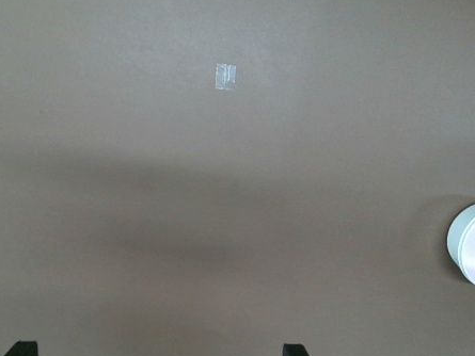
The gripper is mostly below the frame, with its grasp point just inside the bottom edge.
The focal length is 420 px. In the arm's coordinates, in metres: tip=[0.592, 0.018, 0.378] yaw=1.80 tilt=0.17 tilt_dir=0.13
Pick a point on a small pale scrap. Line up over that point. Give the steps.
Small pale scrap: pixel (225, 73)
Spot straight below the gripper: (185, 168)
Error right in the image ≈ 0.052 m
Error up in the image ≈ 0.119 m
Image right, in the arm's axes = (cos(yaw), sin(yaw)) = (cos(1.80), sin(1.80)) = (-0.227, 0.974)
Image up, in the arm's axes = (-sin(yaw), cos(yaw)) = (-0.974, -0.227)
Move = error right * image right + error up * image up = 0.052 * (-0.227, 0.974) + 0.119 * (-0.974, -0.227) = (-0.128, 0.024) m
Goal = tip + move = (0.592, 0.018) + (-0.128, 0.024) = (0.464, 0.042) m
Distance to move = sqrt((-0.128)^2 + 0.024^2) = 0.130 m
Lined up before moving (within 0.02 m)? 0.130 >= 0.02, so no
